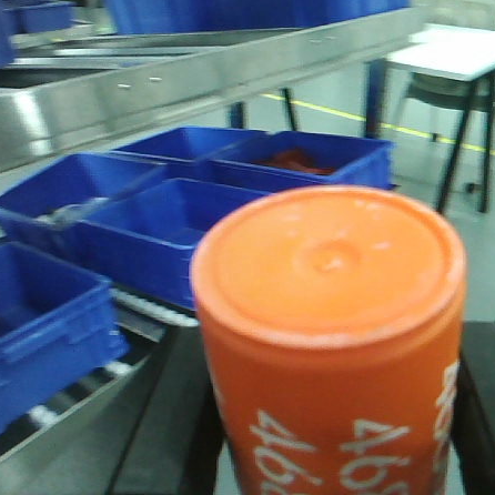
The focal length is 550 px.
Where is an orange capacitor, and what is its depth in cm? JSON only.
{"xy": [331, 327], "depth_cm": 7.5}
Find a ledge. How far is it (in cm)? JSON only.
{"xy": [197, 79], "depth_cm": 88.9}
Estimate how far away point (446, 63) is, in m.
1.75
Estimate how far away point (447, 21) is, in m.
2.33
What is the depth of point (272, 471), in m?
0.09
